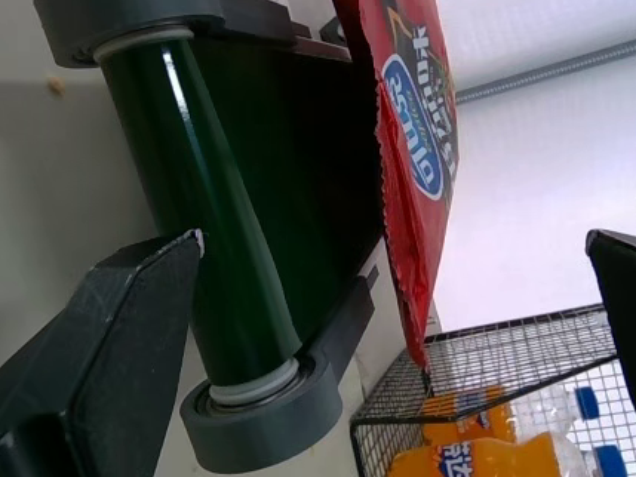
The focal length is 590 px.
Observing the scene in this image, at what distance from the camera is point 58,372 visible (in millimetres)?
65

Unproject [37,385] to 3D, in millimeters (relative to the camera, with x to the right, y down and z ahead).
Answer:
(-30, 16, 64)

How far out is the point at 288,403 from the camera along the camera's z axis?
0.130m

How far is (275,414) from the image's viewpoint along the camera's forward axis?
130mm

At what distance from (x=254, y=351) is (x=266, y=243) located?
0.024m

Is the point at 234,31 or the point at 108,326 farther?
the point at 234,31

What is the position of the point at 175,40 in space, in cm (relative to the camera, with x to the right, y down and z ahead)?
(-3.0, -4.2, 12.4)

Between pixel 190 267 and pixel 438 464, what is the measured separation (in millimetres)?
346

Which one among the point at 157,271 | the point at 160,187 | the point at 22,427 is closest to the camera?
the point at 22,427

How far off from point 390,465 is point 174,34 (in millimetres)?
373

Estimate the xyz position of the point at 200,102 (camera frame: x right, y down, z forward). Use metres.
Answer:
(-0.025, -0.029, 0.124)

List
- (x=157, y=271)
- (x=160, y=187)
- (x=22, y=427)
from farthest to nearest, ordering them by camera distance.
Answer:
(x=160, y=187), (x=157, y=271), (x=22, y=427)

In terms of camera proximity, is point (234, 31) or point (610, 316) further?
point (234, 31)

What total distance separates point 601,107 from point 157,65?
2.770 feet

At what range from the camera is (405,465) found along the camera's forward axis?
1.340 feet

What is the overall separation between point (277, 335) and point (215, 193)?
1.35 inches

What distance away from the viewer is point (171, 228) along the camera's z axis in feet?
0.410

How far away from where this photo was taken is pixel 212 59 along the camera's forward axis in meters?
0.135

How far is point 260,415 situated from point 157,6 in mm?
89

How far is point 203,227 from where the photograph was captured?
0.406ft

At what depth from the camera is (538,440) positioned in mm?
387

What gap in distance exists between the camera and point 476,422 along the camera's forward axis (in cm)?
50.3

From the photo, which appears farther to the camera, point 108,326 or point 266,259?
point 266,259
